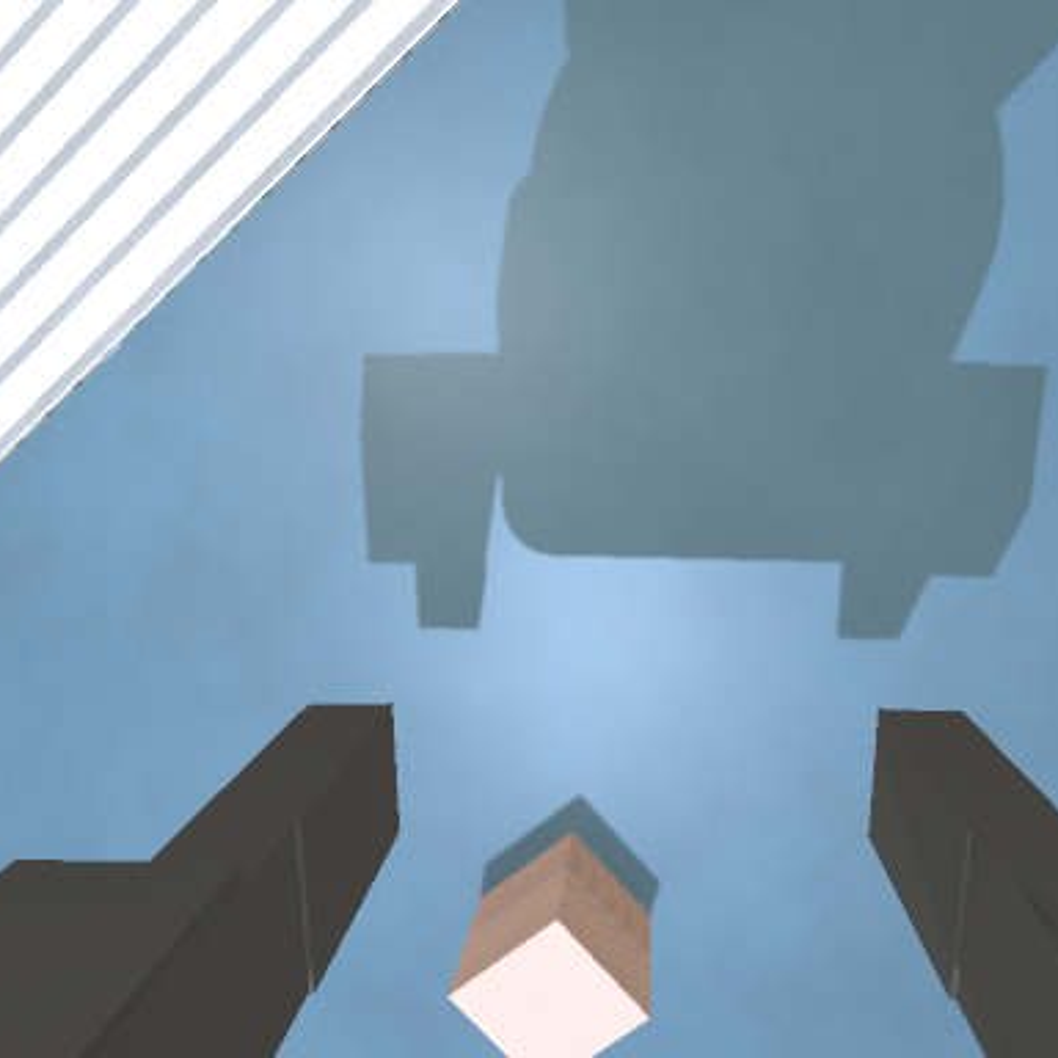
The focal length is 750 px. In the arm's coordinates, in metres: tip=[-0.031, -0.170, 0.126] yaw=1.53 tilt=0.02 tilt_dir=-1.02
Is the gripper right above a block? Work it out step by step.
Block: at (557, 957)
Where the gripper would land: (640, 658)
Error right in the picture ≈ -0.014 m
Error up in the picture ≈ -0.048 m
Picture right, in the arm's axes = (cos(yaw), sin(yaw)) = (cos(1.53), sin(1.53)) = (0.041, 0.999)
Picture up, in the arm's axes = (-sin(yaw), cos(yaw)) = (-0.999, 0.041)
Move = error right × picture right + error up × picture up = -0.014 × (0.041, 0.999) + (-0.048) × (-0.999, 0.041) = (0.047, -0.016) m
Goal = tip + move = (-0.031, -0.170) + (0.047, -0.016) = (0.016, -0.186) m
Distance to move = √(0.047² + (-0.016)²) = 0.050 m
Lined up (within 0.02 m)? 0.050 ≥ 0.02, so no
